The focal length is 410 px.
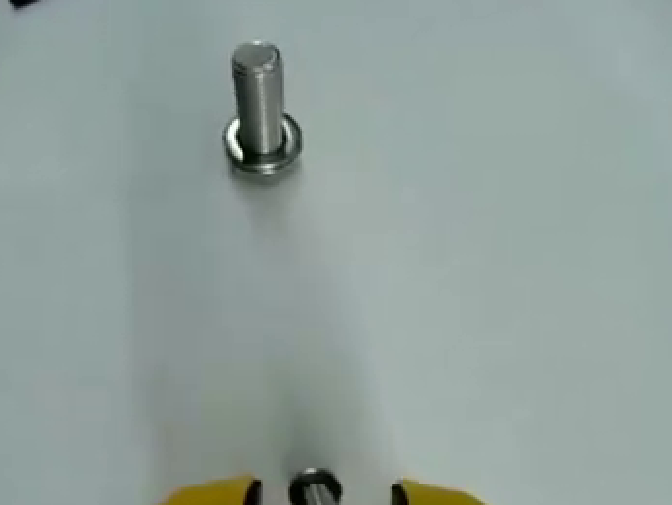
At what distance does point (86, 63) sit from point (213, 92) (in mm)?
105

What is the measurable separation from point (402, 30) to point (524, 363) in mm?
221

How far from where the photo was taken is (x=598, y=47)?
29.7 cm

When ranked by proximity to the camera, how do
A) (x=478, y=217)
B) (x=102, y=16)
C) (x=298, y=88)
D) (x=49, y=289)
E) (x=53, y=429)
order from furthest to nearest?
(x=102, y=16)
(x=298, y=88)
(x=478, y=217)
(x=49, y=289)
(x=53, y=429)

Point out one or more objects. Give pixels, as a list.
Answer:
- small bolt (314,498)

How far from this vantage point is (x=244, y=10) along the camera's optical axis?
248 millimetres

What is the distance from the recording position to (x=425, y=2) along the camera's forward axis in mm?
273

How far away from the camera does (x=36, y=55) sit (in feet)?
0.738

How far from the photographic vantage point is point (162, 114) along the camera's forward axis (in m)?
0.205

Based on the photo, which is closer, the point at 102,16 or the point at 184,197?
the point at 184,197

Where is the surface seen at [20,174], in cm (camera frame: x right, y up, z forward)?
(-17.8, 5.2, 18.4)

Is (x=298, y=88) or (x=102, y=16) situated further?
(x=102, y=16)

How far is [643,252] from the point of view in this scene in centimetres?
20.9

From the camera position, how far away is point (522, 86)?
0.246 metres

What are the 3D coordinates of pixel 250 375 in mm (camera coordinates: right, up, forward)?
(-34, -49, 158)

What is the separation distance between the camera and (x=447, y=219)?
0.196 metres

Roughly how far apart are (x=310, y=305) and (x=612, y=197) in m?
0.202

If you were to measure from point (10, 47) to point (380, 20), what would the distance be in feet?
0.962
